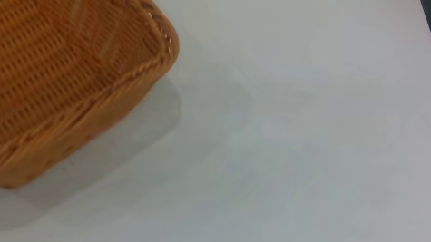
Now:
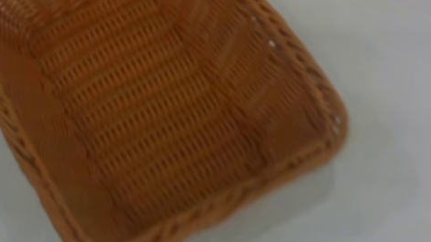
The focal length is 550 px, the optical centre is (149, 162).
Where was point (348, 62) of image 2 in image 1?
[188, 18]
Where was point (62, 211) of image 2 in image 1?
out of view
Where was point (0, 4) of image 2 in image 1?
out of view
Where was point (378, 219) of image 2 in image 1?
[224, 144]
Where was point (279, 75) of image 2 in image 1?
[121, 16]
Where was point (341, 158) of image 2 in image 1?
[189, 97]
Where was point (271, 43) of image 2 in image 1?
out of view
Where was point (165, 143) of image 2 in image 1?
[28, 95]
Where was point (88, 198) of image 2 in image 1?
out of view
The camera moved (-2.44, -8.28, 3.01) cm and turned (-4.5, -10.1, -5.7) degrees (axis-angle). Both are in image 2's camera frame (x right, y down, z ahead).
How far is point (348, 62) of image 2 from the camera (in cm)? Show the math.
Same point in image 1: (188, 18)
Lens distortion: small
Without the rotation = (188, 18) rotated by (4.5, 10.1, 5.7) degrees = (307, -25)
Parallax in y = -25 − 62 = -87 px
Pixels from centre = -25 − 162 = -187 px
Depth = (focal length × move down − pixels from centre × move ahead) ÷ parallax = (550 × (-8.28) − (-187) × 3.01) ÷ (-87) = (-4554 − (-562.87)) ÷ (-87) = -3991.13 ÷ (-87) = 45.9 cm
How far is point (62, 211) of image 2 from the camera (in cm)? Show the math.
Same point in image 1: out of view, so can't triangulate
Depth ≈ 32.8 cm
